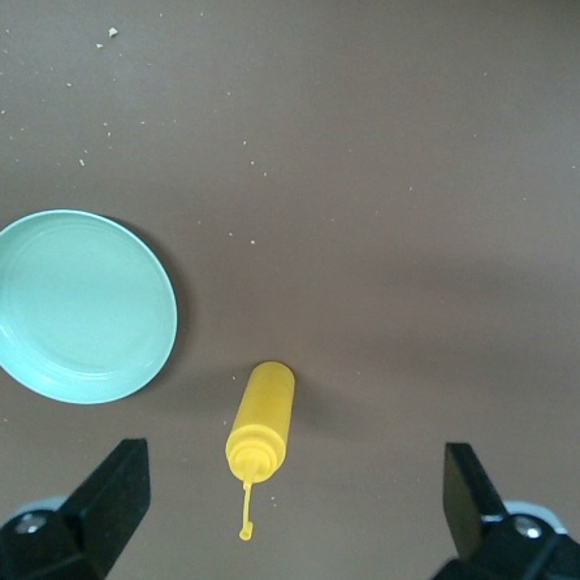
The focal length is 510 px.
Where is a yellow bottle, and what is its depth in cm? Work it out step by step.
Position in the image: (258, 442)
Endpoints: (227, 439), (284, 459)
Apparent size = √((284 − 227)² + (459 − 439)²) = 60 px
Physical size ≈ 5.0 cm
Distance from the camera = focal length × physical size ÷ apparent size = 510 × 5.0 ÷ 60 = 42.5 cm
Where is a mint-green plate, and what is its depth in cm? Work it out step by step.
Position in the image: (76, 314)
Endpoints: (0, 232), (149, 381)
Apparent size = √((149 − 0)² + (381 − 232)²) = 211 px
Physical size ≈ 19.9 cm
Distance from the camera = focal length × physical size ÷ apparent size = 510 × 19.9 ÷ 211 = 48.1 cm
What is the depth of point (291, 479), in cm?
56.3
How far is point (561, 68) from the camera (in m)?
0.47
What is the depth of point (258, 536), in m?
0.58
